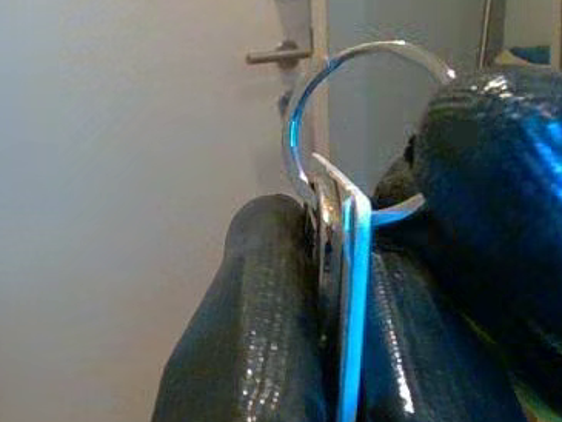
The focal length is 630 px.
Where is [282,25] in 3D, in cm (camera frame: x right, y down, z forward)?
(0.2, -27.8, 92.6)

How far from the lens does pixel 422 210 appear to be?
74mm

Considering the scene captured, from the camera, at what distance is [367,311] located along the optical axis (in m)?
0.068

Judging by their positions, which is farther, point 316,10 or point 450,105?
point 316,10

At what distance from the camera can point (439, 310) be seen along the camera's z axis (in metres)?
0.069

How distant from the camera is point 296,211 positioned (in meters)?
0.091

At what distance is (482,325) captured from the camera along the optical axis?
0.069 meters

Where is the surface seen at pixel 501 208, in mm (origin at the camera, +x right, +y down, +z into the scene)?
(22, 0, 64)

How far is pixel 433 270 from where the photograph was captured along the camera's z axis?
74 mm

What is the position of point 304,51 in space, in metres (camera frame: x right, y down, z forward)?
(0.034, -0.240, 0.936)

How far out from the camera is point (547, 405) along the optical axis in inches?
2.77

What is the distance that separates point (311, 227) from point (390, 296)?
1.8 centimetres

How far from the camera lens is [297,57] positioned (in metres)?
0.942

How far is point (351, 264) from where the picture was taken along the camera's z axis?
0.068 meters

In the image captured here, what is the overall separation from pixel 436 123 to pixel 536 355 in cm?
2.7
